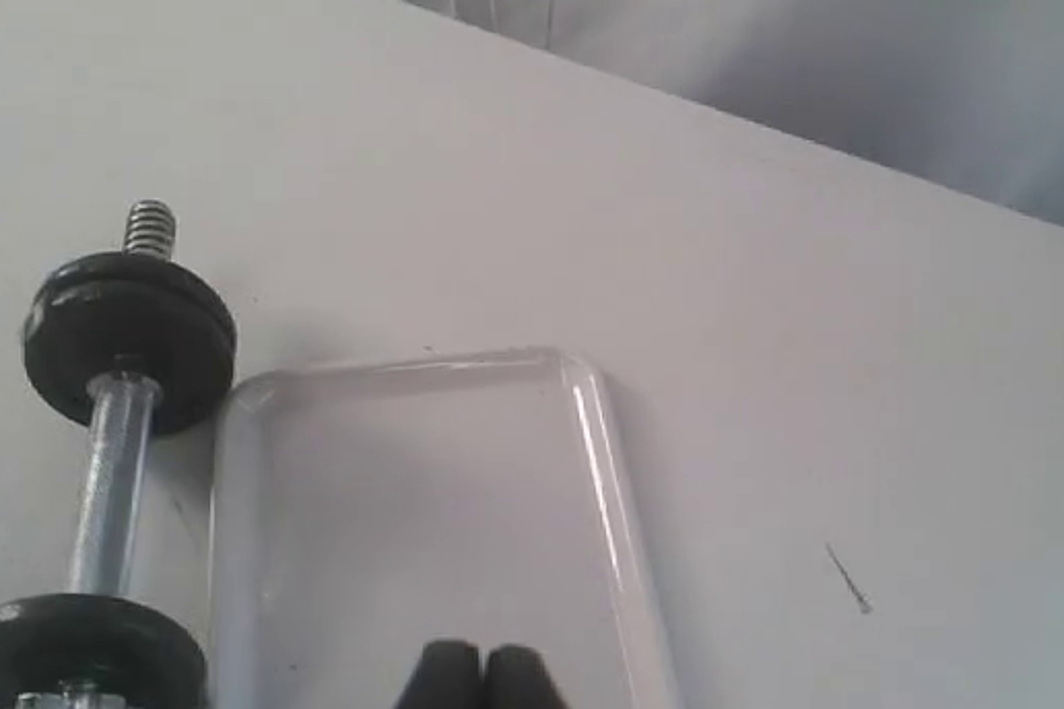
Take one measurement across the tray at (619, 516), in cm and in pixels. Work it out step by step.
Real span: about 20.4 cm
Opposite edges: (209, 637), (651, 587)
Span in pixels = sqrt((651 - 209)^2 + (637 - 587)^2) = 445 px
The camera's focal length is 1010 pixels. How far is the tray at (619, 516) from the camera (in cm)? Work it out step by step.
Depth = focal length * real span / span in pixels = 1010 * 20.4 / 445 = 46.3 cm
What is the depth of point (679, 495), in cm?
50.0
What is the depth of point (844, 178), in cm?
61.5
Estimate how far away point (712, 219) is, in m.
0.60
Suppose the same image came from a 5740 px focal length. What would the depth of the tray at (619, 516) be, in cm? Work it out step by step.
Depth = focal length * real span / span in pixels = 5740 * 20.4 / 445 = 263.1 cm
